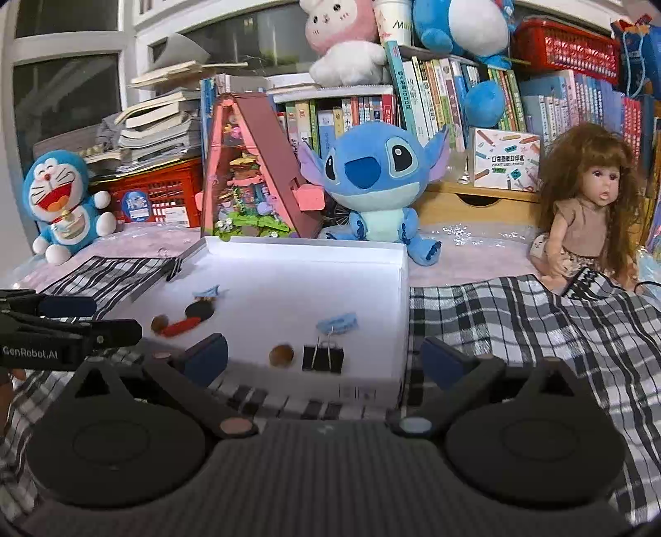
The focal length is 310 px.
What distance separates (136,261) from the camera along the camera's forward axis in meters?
0.450

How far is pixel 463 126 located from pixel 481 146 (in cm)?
6.8

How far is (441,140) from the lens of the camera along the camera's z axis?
395 mm

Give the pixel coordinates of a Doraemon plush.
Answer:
(61, 202)

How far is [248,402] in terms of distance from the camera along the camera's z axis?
0.219 m

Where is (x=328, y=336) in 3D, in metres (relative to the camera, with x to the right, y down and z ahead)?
(0.001, 0.068, 0.285)

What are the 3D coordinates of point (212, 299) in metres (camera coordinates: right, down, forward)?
(-0.134, 0.042, 0.344)

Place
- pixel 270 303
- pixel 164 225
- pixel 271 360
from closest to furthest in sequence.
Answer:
pixel 271 360, pixel 270 303, pixel 164 225

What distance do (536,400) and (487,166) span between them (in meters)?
0.463

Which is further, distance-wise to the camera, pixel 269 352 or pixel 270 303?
pixel 270 303

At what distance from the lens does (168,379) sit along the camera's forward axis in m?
0.071

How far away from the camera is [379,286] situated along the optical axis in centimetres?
35.4

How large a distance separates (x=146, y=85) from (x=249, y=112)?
0.319 meters

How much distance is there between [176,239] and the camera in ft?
1.724

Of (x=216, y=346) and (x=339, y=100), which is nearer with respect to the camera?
(x=216, y=346)

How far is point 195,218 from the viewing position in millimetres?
562

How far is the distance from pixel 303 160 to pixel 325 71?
18.2 centimetres

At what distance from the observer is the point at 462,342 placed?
0.252 m

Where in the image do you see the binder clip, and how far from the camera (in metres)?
[322, 357], 0.247 metres
